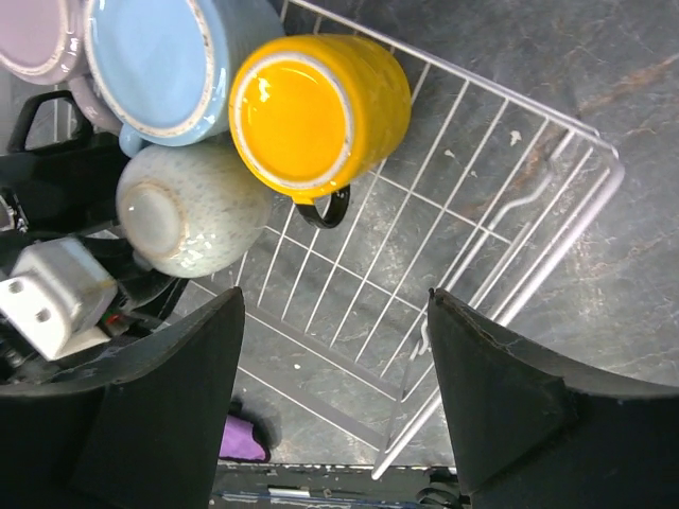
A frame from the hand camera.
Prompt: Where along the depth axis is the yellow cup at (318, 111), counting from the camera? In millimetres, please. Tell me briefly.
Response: The yellow cup at (318, 111) has a depth from the camera of 208 mm.

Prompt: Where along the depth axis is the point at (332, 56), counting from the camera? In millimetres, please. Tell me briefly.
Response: The point at (332, 56) has a depth from the camera of 205 mm.

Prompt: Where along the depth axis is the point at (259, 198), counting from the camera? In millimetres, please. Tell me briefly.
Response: The point at (259, 198) has a depth from the camera of 285 mm.

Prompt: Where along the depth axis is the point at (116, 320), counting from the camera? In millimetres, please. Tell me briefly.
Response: The point at (116, 320) has a depth from the camera of 259 mm.

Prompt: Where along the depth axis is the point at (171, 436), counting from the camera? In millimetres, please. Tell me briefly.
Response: The point at (171, 436) has a depth from the camera of 88 mm.

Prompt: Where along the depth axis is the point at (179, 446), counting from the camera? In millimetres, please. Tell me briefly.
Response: The point at (179, 446) has a depth from the camera of 92 mm.

